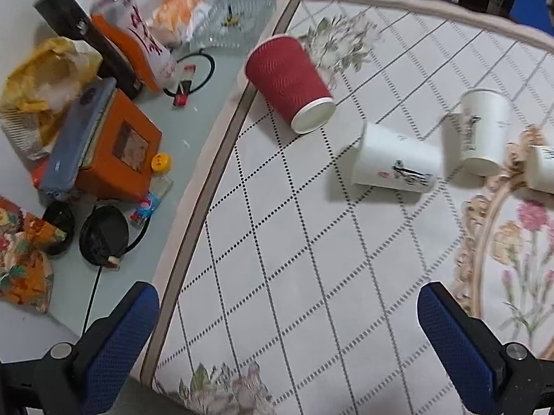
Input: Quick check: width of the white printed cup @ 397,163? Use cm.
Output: about 5.8 cm
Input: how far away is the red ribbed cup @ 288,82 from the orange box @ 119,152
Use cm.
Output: about 23.1 cm
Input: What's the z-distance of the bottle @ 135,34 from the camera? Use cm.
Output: about 38.2 cm
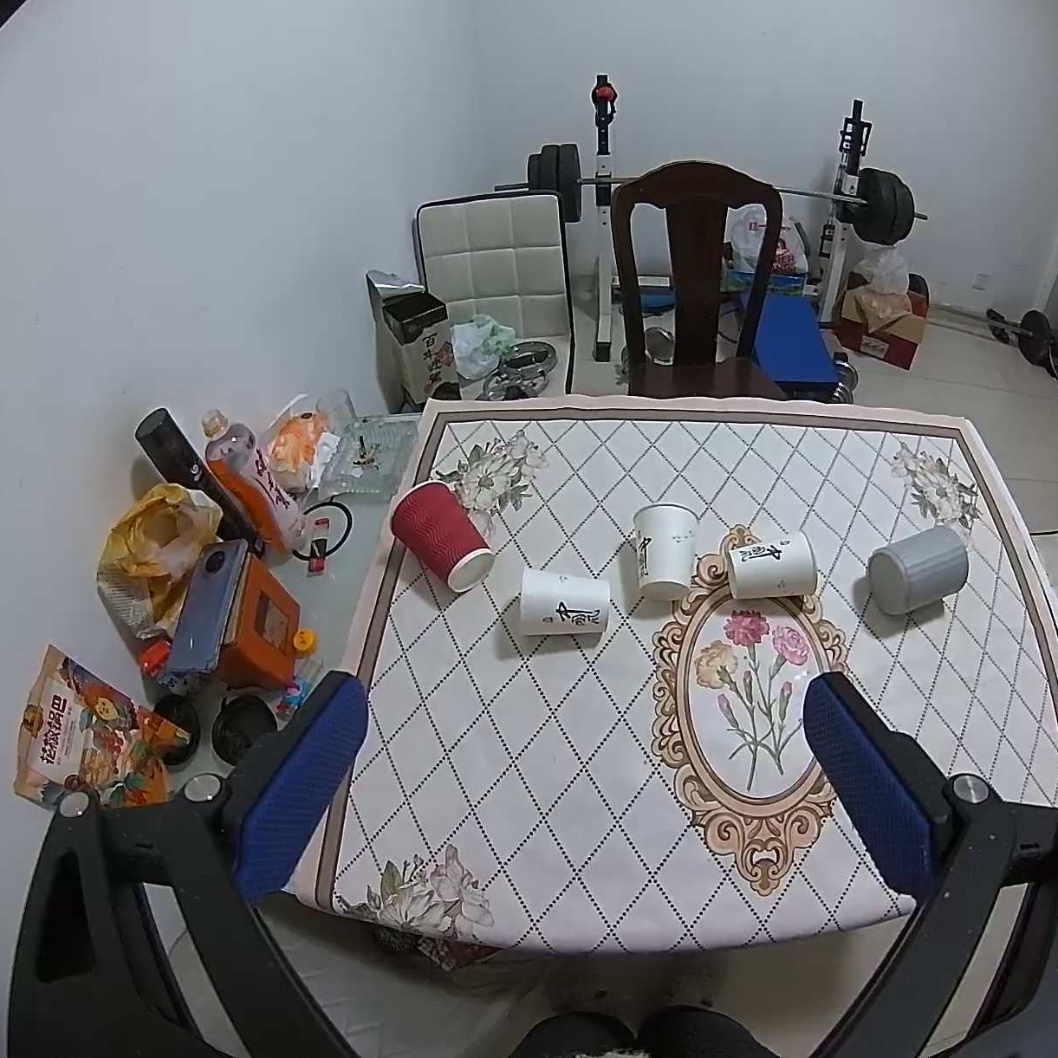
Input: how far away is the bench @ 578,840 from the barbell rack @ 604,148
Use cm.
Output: about 211.5 cm
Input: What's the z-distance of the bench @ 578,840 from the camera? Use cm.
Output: about 43.2 cm
